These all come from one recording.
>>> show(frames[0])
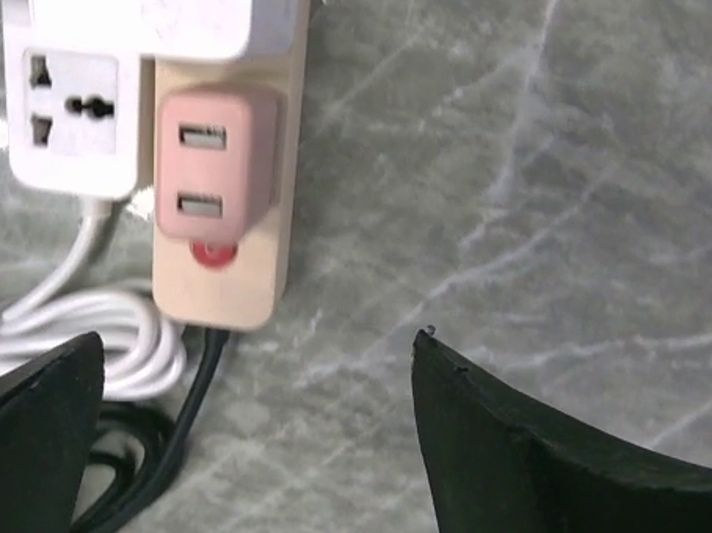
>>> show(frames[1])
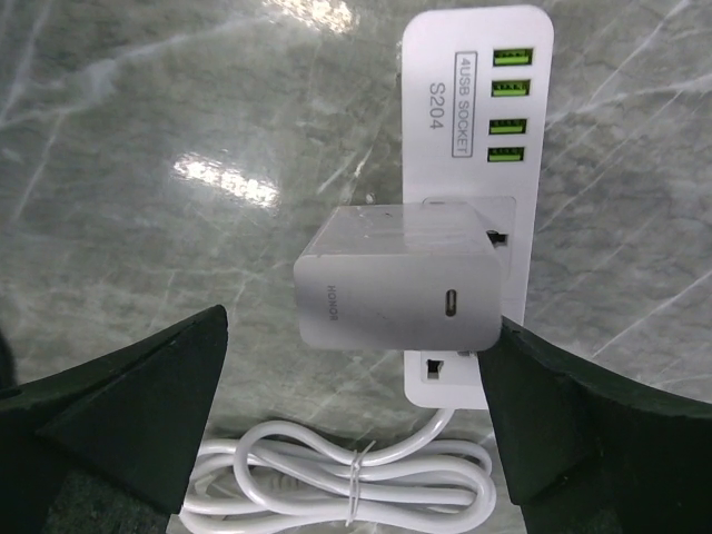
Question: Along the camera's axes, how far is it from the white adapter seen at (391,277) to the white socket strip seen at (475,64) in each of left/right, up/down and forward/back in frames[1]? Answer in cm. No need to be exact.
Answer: 3 cm to the right, then 7 cm up, then 3 cm forward.

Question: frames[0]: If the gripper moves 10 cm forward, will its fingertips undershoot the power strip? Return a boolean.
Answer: False

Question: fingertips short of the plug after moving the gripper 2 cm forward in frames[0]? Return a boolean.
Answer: True

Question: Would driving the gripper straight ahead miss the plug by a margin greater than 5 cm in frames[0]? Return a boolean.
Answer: False

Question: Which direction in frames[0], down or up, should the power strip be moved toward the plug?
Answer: Up.

